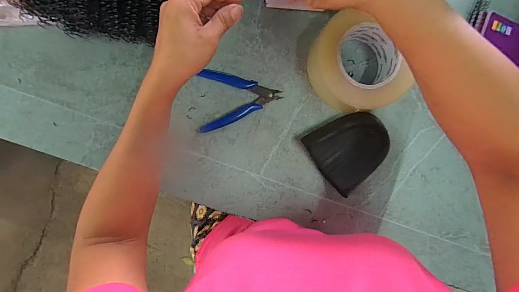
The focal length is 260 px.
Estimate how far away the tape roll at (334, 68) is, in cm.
34.4
